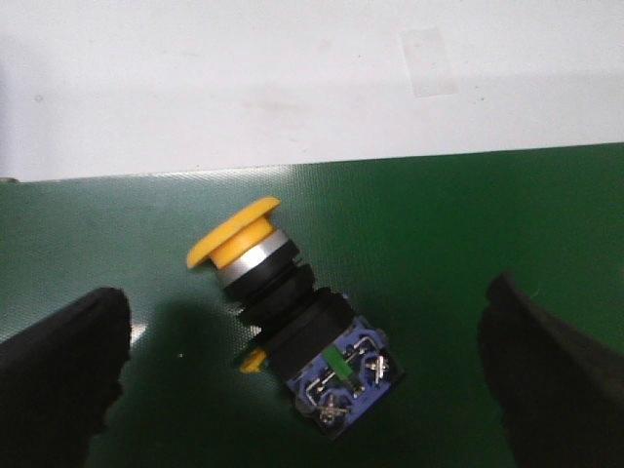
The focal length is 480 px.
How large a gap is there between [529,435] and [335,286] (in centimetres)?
10.8

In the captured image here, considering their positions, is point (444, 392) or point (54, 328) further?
point (444, 392)

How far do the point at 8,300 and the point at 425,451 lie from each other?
0.531ft

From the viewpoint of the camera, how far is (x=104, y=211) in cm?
18.3

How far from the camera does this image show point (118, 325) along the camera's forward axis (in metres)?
0.10

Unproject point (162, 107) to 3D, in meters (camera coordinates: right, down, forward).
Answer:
(-0.084, -0.058, 0.267)

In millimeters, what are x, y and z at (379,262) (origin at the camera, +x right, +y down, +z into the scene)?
(27, 21, 196)

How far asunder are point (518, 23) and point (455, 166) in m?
0.17

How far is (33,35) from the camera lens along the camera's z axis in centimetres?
26.5

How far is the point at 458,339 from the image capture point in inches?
7.65

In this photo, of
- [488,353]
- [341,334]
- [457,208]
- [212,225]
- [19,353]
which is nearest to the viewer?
[19,353]

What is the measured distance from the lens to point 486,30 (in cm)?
32.0

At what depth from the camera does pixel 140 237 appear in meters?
0.18

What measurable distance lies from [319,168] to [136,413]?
115 mm

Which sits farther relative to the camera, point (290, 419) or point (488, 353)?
point (290, 419)

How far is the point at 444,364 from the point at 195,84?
0.647 feet

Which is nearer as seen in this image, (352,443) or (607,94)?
(352,443)

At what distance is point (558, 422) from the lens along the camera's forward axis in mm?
81

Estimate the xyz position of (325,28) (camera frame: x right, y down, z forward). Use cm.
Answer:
(0.8, -11.4, 29.9)

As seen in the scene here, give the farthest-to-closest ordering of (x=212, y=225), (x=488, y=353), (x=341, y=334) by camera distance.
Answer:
(x=212, y=225) > (x=341, y=334) > (x=488, y=353)

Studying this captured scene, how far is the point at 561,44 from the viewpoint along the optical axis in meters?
0.33

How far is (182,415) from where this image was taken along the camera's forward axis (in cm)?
17.1
